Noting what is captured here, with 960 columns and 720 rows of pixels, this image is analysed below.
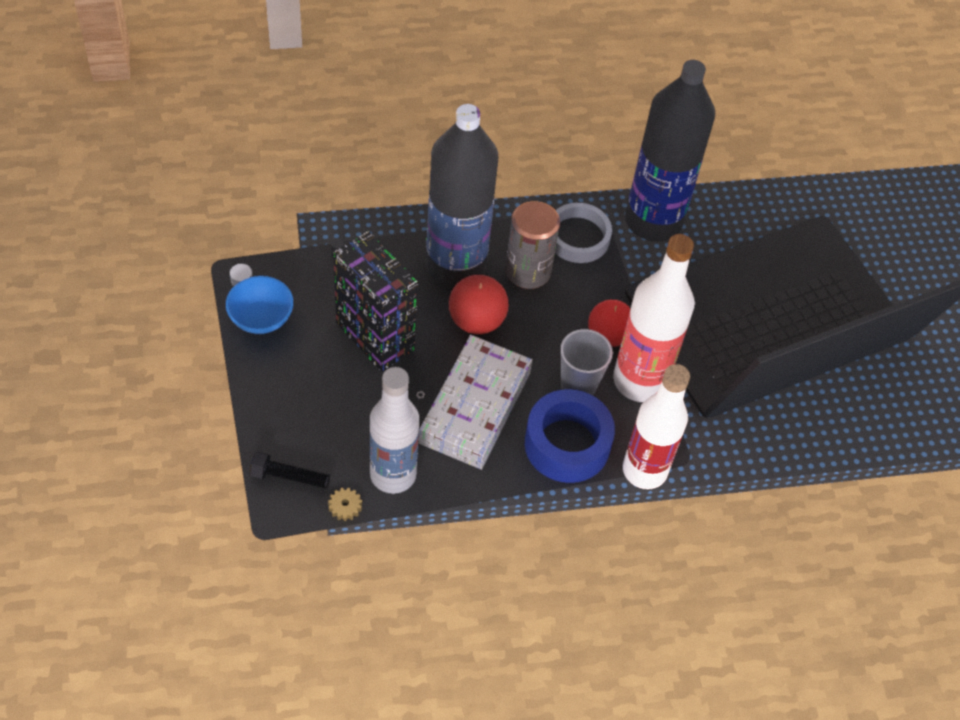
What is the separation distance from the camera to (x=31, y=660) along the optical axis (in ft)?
7.829

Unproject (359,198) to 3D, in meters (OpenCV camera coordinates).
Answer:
(-0.257, -0.344, 2.981)

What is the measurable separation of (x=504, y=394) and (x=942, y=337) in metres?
0.647

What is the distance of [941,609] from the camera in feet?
8.351

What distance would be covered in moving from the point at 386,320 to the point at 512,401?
0.662ft

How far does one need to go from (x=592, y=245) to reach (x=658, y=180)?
15.2cm

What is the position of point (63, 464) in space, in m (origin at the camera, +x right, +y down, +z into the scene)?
(-0.772, 0.194, 2.593)

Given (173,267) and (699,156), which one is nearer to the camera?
(699,156)

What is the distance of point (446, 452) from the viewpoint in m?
1.831

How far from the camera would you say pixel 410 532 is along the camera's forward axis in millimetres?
2562

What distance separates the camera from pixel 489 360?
187.8 centimetres

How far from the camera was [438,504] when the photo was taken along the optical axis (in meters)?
1.797

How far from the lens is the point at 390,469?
174.8 cm

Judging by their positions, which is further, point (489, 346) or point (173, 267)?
point (173, 267)

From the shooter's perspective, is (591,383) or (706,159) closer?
(591,383)

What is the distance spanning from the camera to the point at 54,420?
2.642m

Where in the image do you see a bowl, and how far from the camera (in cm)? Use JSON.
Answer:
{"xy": [259, 304], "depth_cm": 194.4}

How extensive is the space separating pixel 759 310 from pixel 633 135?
1.226 m
